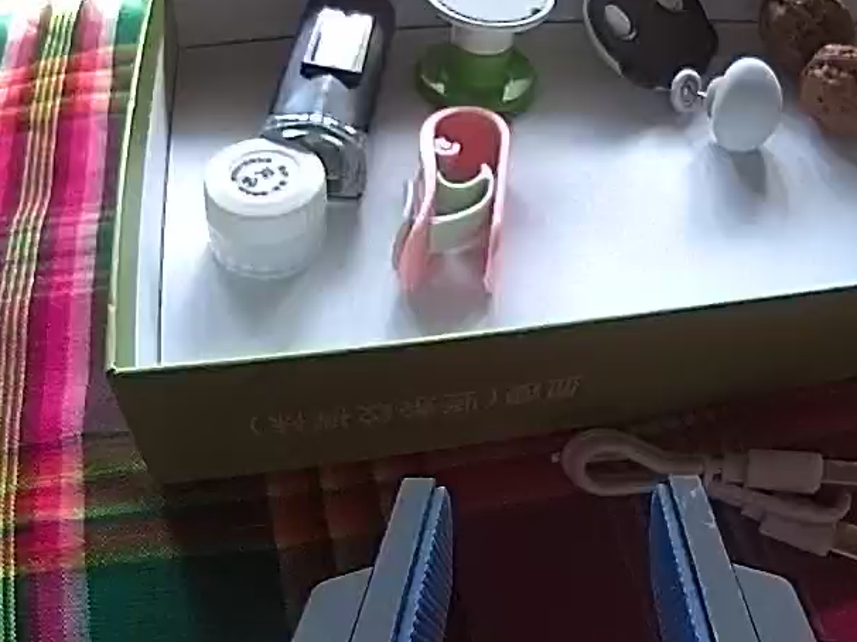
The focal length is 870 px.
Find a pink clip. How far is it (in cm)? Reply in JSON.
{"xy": [458, 197], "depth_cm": 19.2}
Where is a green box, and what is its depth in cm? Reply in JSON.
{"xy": [812, 260], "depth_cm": 21.4}
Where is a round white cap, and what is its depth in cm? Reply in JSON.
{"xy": [262, 191], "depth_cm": 17.5}
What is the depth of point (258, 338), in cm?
17.3
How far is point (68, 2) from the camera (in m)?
0.249
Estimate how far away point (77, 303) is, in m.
0.174
